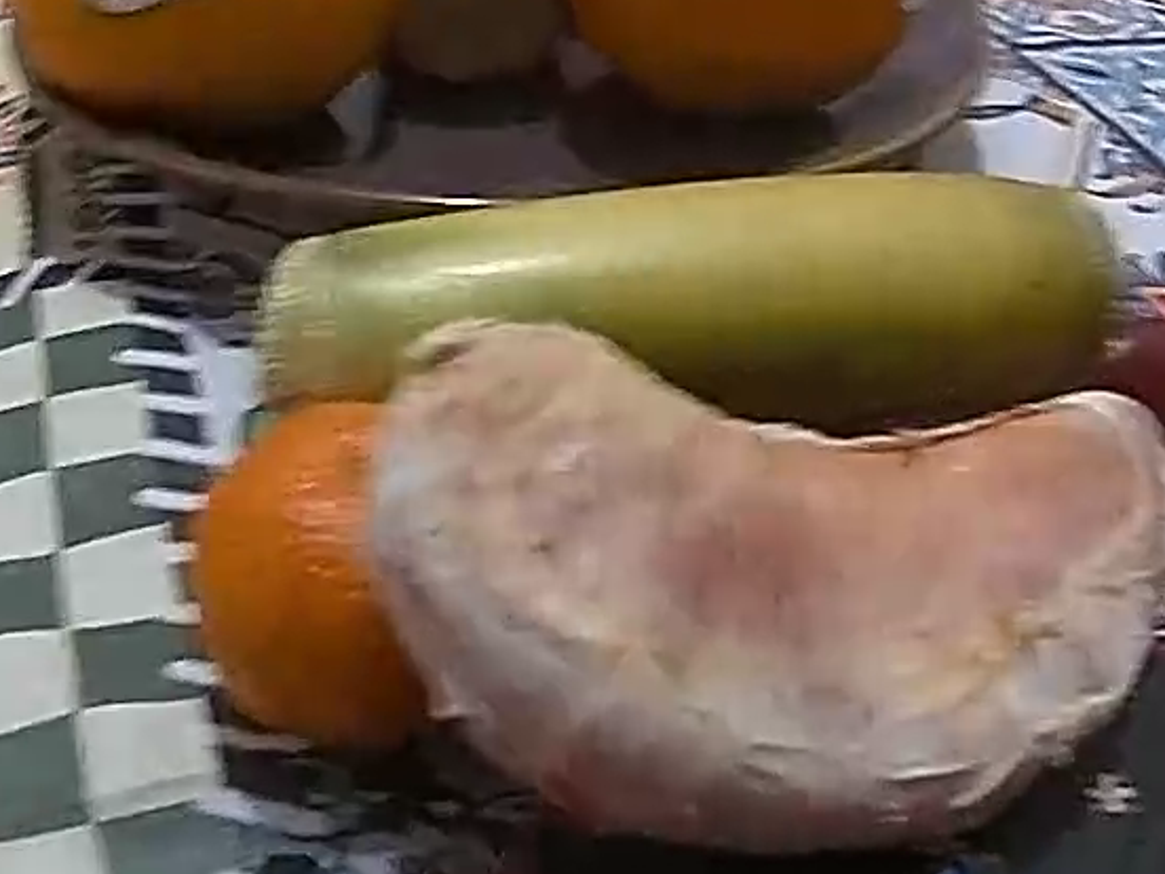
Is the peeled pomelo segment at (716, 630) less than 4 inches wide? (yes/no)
Yes.
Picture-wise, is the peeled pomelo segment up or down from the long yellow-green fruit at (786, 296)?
Down.
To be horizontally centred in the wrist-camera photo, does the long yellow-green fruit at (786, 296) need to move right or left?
Left.
